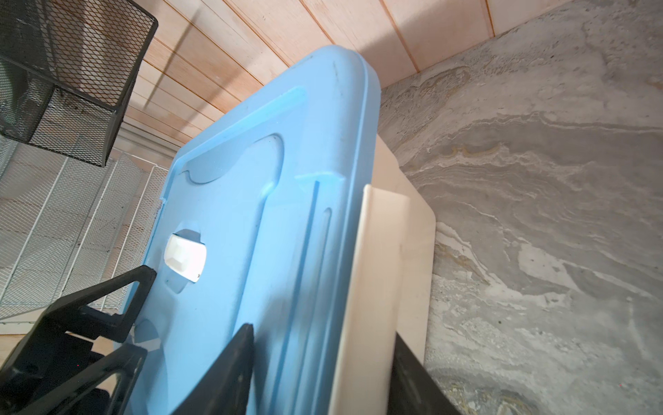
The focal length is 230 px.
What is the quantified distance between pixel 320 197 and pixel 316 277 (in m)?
0.027

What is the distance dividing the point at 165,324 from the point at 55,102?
0.505 m

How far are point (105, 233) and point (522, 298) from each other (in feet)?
2.291

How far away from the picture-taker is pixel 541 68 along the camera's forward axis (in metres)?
0.203

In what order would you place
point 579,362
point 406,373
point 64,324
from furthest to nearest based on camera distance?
point 64,324 → point 579,362 → point 406,373

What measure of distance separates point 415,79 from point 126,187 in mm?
615

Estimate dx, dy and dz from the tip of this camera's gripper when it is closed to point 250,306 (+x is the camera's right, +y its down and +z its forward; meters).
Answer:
(-0.027, -0.009, 0.007)

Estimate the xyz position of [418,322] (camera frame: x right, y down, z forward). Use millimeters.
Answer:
(85, 91, 189)

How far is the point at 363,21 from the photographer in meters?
0.258

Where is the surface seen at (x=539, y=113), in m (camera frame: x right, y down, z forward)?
(0.190, -0.072, 0.196)

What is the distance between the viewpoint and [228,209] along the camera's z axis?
0.497 feet

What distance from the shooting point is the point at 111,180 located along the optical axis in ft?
1.664

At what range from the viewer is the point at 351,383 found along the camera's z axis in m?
0.065

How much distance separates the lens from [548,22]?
0.688 ft

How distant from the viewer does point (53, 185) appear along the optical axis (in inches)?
17.88

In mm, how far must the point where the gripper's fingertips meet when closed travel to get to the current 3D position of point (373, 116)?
88

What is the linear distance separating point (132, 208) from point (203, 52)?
391mm

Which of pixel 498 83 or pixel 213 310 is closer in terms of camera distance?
pixel 213 310

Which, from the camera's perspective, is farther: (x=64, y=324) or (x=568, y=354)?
(x=64, y=324)

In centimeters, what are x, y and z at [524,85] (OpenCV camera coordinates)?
(19.0, -10.0, 20.9)

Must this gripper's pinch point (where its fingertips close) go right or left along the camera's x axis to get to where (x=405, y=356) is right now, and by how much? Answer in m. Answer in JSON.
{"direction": "right", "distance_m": 0.029}

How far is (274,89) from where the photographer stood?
5.57 inches

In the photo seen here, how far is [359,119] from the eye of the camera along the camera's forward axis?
3.61 inches

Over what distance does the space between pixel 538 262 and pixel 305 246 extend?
191mm

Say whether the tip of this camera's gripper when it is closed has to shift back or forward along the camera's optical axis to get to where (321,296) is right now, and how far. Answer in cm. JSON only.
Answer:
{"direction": "back", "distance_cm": 2.1}

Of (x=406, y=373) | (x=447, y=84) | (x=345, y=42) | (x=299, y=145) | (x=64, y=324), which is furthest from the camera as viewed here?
(x=345, y=42)

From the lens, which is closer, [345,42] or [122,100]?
[122,100]
